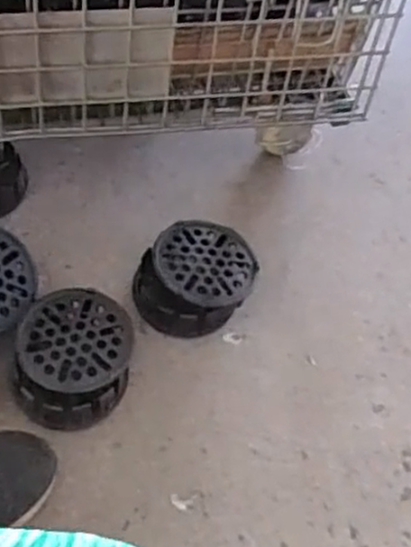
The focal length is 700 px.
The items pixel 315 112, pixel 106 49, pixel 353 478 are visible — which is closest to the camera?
pixel 106 49

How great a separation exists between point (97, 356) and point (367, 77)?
459 mm

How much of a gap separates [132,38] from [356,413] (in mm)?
498

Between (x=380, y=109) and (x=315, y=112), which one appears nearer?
(x=315, y=112)

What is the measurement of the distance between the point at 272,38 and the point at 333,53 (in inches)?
3.24

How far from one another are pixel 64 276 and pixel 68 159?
19.5 cm

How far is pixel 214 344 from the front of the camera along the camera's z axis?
0.88 metres

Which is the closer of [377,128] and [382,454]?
[382,454]

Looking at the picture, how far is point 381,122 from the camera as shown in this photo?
1098 mm

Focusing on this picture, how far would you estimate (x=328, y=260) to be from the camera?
990 mm

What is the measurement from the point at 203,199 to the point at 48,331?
0.32 meters

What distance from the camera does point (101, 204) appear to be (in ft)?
3.16

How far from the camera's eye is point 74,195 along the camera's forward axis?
3.149ft

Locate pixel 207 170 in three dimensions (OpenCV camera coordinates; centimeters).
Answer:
(0.3, -15.3, 103.6)

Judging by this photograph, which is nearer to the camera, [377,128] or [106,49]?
[106,49]

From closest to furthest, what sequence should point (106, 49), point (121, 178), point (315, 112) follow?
point (106, 49), point (315, 112), point (121, 178)

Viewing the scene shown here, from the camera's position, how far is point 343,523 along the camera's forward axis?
0.78 meters

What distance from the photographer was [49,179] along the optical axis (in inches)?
39.23

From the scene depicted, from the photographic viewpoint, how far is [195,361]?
0.87m

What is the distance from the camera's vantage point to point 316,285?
967mm

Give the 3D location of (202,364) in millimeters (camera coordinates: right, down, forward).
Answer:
(-5, 109, 866)

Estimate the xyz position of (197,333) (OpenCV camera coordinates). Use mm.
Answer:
(-11, 73, 878)

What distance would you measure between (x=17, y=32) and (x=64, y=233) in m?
0.31
